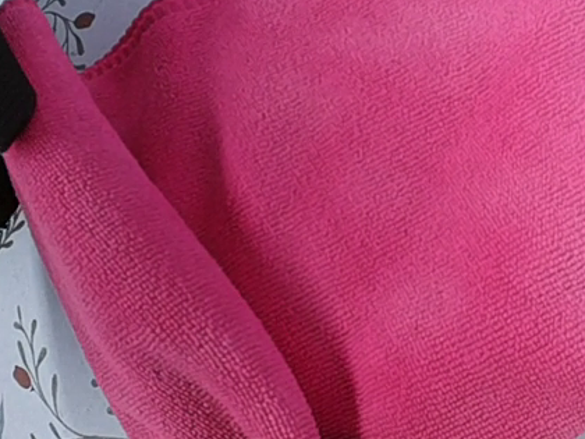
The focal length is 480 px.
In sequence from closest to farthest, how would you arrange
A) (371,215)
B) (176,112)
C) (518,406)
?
(518,406), (371,215), (176,112)

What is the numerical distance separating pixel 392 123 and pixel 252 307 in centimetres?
5.0

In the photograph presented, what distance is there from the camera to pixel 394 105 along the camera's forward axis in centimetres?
9.9

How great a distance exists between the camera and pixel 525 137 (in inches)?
3.33

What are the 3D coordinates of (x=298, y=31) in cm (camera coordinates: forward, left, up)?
(11.2, -0.1, 4.7)

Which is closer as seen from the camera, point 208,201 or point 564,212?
point 564,212

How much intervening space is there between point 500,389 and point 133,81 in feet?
0.392

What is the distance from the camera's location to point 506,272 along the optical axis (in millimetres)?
82

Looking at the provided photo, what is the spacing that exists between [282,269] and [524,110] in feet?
0.200

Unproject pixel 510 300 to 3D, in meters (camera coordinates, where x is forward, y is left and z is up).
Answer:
(0.081, -0.040, -0.015)

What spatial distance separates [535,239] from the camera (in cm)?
8.0

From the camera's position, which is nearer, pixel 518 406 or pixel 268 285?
pixel 518 406

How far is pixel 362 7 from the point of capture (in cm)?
10.6

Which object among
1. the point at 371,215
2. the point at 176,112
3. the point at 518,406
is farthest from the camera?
the point at 176,112

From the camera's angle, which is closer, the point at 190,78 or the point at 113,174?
the point at 113,174

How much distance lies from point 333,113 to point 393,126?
0.046 ft

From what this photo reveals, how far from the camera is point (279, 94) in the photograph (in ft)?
0.360

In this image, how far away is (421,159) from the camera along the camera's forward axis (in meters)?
0.095

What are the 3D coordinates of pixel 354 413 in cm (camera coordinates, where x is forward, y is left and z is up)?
(9.0, -1.2, -3.9)

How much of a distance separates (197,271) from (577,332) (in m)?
0.073

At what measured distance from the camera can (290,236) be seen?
103 millimetres

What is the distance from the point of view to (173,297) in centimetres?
8.6

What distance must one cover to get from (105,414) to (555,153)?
0.137 m
